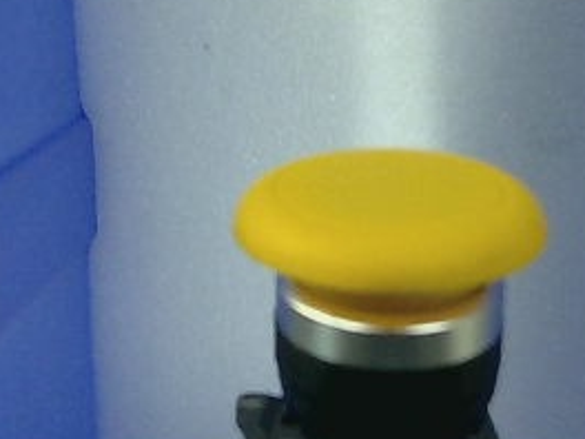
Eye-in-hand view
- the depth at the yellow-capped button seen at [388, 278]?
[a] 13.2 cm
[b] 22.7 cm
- a
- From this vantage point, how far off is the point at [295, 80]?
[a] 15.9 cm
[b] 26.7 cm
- b
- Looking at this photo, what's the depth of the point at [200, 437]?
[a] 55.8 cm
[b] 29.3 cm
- b
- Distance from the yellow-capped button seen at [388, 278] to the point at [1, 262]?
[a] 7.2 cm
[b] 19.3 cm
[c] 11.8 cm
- c
